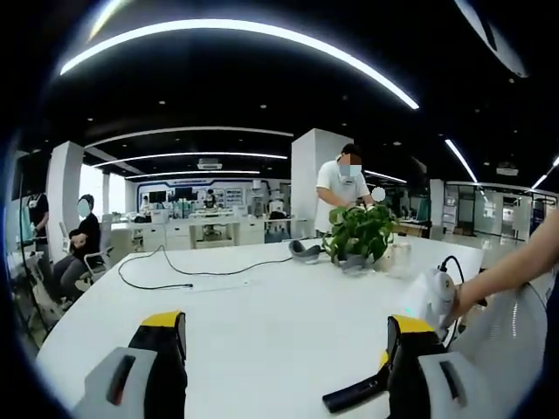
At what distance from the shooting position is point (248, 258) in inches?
36.03

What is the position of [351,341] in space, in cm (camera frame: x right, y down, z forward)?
(13.3, 24.7, 32.4)

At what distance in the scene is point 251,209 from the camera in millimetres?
3613

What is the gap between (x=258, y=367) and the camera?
0.260 m

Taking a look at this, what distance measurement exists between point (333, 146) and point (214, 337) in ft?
12.066

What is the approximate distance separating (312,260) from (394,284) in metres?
0.420

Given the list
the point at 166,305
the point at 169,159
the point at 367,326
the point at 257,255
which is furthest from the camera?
the point at 169,159

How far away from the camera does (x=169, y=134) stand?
2.973 meters

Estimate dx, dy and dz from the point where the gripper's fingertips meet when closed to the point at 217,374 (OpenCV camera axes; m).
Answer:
(-0.124, 0.209, 0.101)

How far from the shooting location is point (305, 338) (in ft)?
1.143

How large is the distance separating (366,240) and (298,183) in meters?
3.247

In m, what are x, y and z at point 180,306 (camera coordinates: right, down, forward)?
(-0.314, 0.231, 0.426)

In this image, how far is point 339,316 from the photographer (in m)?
0.427

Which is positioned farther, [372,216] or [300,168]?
[300,168]

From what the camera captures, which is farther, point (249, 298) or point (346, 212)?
point (346, 212)

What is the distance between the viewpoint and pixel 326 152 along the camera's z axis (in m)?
3.308

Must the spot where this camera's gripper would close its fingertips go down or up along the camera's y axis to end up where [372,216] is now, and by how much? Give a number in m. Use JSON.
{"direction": "up", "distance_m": 0.094}

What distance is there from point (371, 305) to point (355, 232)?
369 millimetres

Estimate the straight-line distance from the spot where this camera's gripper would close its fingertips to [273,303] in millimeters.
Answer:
416

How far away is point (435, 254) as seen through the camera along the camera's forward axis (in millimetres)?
882

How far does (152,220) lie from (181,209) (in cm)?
270.5

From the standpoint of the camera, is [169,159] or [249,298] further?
[169,159]

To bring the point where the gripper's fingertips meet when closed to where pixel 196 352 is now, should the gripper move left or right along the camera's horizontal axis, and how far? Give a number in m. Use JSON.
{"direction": "left", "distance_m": 0.186}

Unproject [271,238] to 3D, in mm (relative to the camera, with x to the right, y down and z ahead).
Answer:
(-367, 246, 3648)

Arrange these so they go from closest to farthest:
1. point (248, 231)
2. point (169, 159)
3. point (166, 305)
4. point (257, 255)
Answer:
1. point (166, 305)
2. point (257, 255)
3. point (248, 231)
4. point (169, 159)

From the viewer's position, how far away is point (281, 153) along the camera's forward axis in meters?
5.003

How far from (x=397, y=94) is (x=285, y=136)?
2812 millimetres
